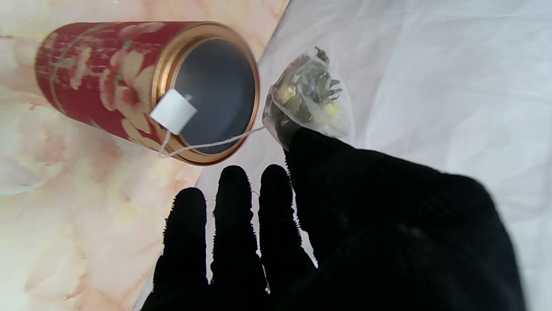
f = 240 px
Of the white tag at (x=173, y=112) and the pyramid tea bag at (x=308, y=97), the one nearer the lens is the pyramid tea bag.
Measured from the camera, the tin at (x=129, y=82) is 13.8 centimetres away.
The Euclidean distance from the pyramid tea bag at (x=308, y=97) to the point at (x=531, y=172) measures 27.6 centimetres.
Of the point at (x=136, y=249) and the point at (x=199, y=41), the more remote from the camera is the point at (x=136, y=249).
